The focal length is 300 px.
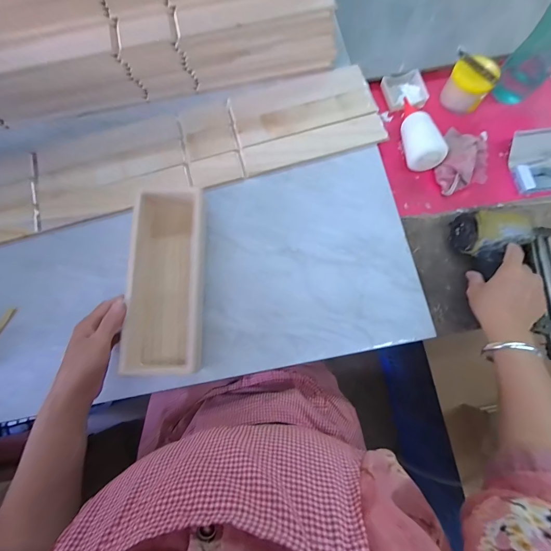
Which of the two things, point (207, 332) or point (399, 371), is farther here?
point (399, 371)

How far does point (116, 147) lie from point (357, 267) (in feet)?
1.650

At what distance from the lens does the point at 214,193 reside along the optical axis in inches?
20.74

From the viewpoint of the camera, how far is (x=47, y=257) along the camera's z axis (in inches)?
20.59

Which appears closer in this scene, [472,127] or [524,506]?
[524,506]

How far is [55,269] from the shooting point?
52.0 cm

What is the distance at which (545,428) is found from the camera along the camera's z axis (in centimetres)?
30.0

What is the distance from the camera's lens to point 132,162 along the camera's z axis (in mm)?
552

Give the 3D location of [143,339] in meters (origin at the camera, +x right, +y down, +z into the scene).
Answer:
(-0.205, 0.100, 0.461)

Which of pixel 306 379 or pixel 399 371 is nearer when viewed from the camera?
pixel 306 379

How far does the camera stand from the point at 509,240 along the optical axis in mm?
461

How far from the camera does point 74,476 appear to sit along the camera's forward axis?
37.0cm

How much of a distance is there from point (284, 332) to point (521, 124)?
61.0 cm

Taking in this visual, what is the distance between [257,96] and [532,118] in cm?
54.1

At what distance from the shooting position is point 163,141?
1.870 ft

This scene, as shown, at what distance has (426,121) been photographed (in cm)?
53.6

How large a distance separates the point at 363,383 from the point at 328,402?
63.3cm

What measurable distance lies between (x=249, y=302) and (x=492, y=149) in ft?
1.792

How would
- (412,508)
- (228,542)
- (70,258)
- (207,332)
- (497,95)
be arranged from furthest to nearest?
(497,95) > (70,258) > (207,332) > (412,508) > (228,542)

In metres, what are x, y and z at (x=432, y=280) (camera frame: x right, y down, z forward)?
(0.270, 0.008, 0.509)

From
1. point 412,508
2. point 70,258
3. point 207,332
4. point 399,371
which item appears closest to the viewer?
point 412,508

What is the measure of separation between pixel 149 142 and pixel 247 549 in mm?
614

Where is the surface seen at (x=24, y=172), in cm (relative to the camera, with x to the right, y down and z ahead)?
(-47.0, -19.3, 55.5)
